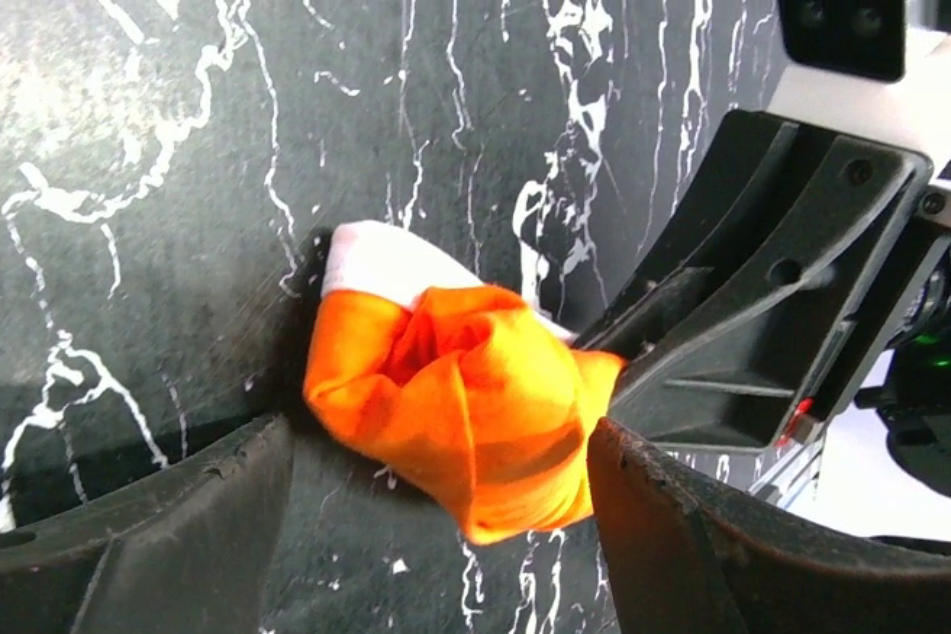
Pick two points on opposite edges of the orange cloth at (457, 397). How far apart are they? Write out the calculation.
Real size ≈ 5.2 cm
Edge pixels: (435, 500), (482, 286)
Apparent size = √((482 - 435)² + (500 - 286)²) = 219 px
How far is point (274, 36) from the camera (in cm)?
13.4
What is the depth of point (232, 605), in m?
0.110
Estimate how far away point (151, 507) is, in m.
0.088
